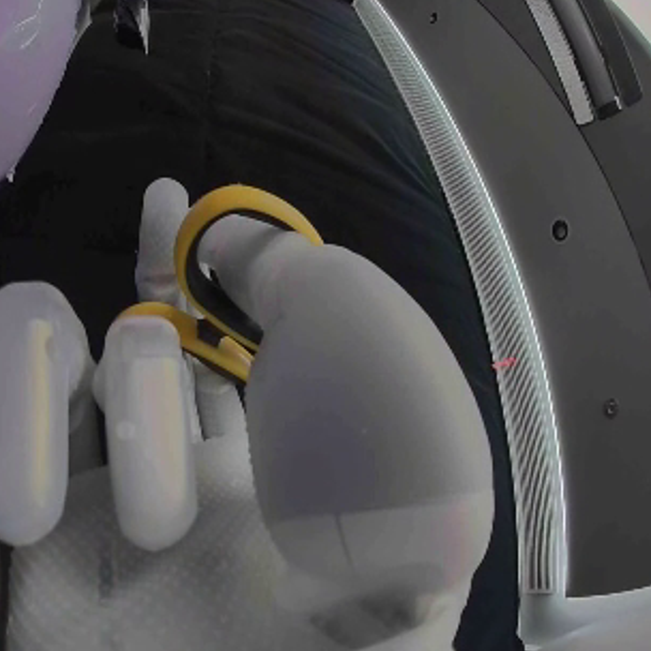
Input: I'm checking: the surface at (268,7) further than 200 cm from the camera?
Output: no
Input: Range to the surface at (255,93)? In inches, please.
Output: ~37.0 in
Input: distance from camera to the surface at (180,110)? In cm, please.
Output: ~72.5 cm
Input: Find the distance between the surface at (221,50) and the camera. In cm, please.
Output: ~92.0 cm
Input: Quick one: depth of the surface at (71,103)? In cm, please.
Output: ~51.5 cm
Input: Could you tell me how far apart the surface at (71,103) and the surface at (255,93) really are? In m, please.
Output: ~0.671 m
